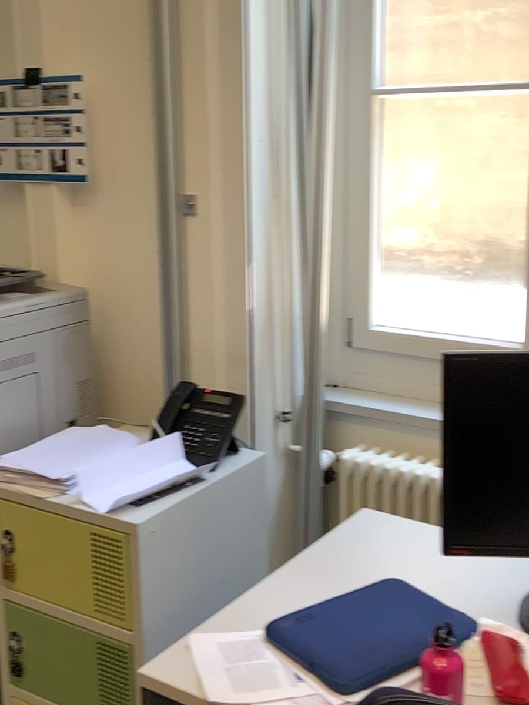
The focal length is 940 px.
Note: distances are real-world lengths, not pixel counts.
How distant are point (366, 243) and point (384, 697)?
1799 millimetres

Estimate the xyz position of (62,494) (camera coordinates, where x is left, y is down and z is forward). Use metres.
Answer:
(0.46, 0.32, 2.15)

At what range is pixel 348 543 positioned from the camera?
82.1 inches

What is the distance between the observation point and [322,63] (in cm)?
253

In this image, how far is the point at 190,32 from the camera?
2345 mm

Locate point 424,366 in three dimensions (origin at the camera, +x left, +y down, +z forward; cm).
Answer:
(-48, 4, 284)

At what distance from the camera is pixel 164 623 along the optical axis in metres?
2.14

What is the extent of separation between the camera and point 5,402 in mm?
2394

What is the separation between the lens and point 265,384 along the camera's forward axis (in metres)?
2.60

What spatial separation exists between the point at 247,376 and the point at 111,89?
2.88 feet

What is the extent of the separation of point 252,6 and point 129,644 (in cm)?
160

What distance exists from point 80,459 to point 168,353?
0.51m

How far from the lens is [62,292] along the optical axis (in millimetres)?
2629

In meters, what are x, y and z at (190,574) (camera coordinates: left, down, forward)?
(0.17, 0.51, 2.19)

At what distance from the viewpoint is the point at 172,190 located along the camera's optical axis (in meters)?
2.50

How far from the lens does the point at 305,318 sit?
8.50 feet
